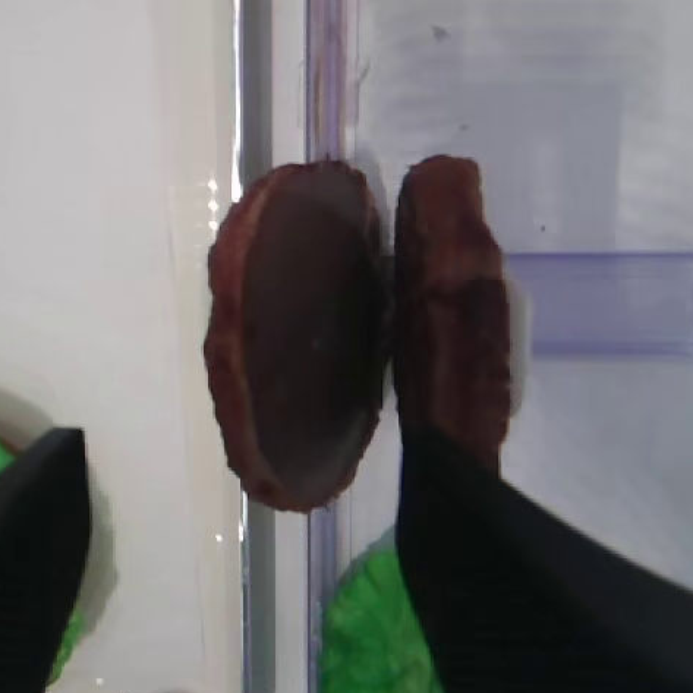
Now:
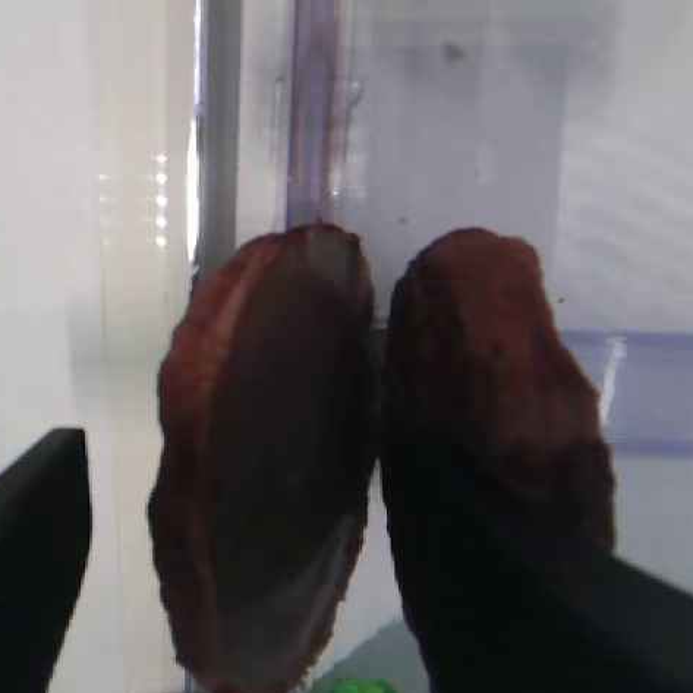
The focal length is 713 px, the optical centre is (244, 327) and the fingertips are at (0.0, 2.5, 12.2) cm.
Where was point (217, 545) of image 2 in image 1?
[251, 368]
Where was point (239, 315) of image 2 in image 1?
[263, 209]
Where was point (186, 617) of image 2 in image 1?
[232, 423]
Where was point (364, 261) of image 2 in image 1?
[369, 193]
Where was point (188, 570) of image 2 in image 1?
[231, 385]
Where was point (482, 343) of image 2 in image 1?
[424, 224]
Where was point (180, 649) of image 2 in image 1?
[229, 456]
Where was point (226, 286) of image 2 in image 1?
[254, 192]
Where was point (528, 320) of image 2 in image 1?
[458, 207]
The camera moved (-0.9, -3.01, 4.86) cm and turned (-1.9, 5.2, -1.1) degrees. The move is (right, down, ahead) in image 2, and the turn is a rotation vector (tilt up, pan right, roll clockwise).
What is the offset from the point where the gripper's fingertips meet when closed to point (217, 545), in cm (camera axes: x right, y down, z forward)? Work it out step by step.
Same point in image 1: (251, 368)
Lens distortion: small
With the camera's turn undone = (251, 368) rotated by (1.9, -5.2, 1.1) degrees = (186, 344)
Shift in y = 344 - 545 = -201 px
Pixels from centre = 344 - 327 = 17 px
Depth = (focal length * move down - pixels from centre * move ahead) / shift = (713 * (-3.01) - 17 * 4.86) / (-201) = (-2146.13 - 82.62) / (-201) = -2228.75 / (-201) = 11.1 cm
Right of the camera = (x - centre x) * depth / focal length = (217 - 244) * 11.1 / 713 = -0.4 cm
Down from the camera = (y - centre y) * depth / focal length = (545 - 327) * 11.1 / 713 = 3.4 cm
From the fingertips = (right, down, depth) - fingertips = (-0.4, 3.4, 11.1) - (0.0, 2.5, 12.2) = (-0.4, 0.9, -1.1) cm
Is that point where the fingertips would close? yes
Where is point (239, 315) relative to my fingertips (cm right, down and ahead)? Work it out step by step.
Same point in image 1: (263, 209)
Lens distortion: small
With the camera's turn undone = (263, 209) rotated by (1.9, -5.2, 1.1) degrees = (201, 184)
Shift in y = 184 - 315 = -131 px
Pixels from centre = 184 - 327 = -143 px
Depth = (focal length * move down - pixels from centre * move ahead) / shift = (713 * (-3.01) - (-143) * 4.86) / (-131) = (-2146.13 - (-694.98)) / (-131) = -1451.15 / (-131) = 11.1 cm
Right of the camera = (x - centre x) * depth / focal length = (239 - 244) * 11.1 / 713 = -0.1 cm
Down from the camera = (y - centre y) * depth / focal length = (315 - 327) * 11.1 / 713 = -0.2 cm
From the fingertips = (right, down, depth) - fingertips = (-0.1, -0.2, 11.1) - (0.0, 2.5, 12.2) = (-0.1, -2.7, -1.1) cm
Is that point where the fingertips would close? no
